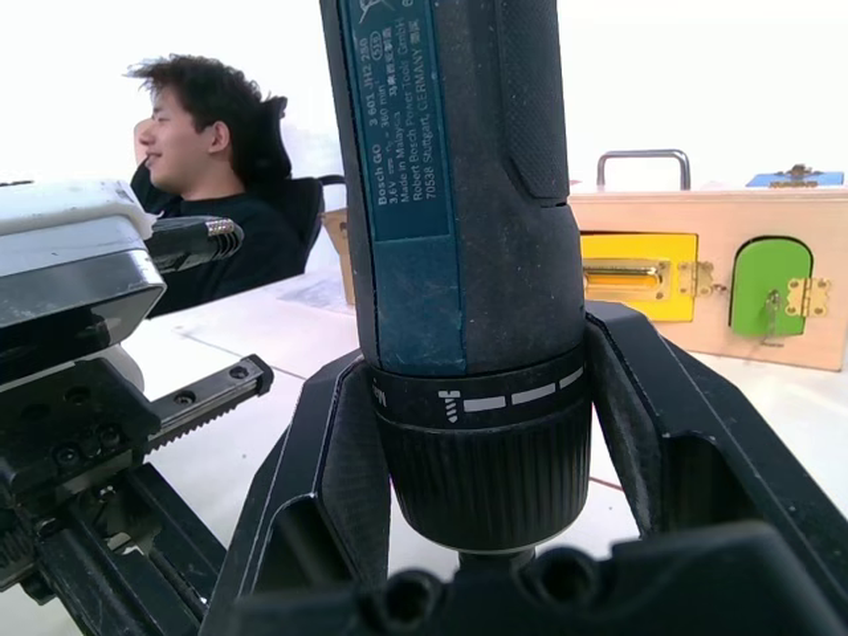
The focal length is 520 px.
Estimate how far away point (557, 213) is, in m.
0.075
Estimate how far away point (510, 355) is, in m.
0.073
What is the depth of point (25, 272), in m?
0.085
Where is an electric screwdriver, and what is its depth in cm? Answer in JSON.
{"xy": [464, 232], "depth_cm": 7.0}
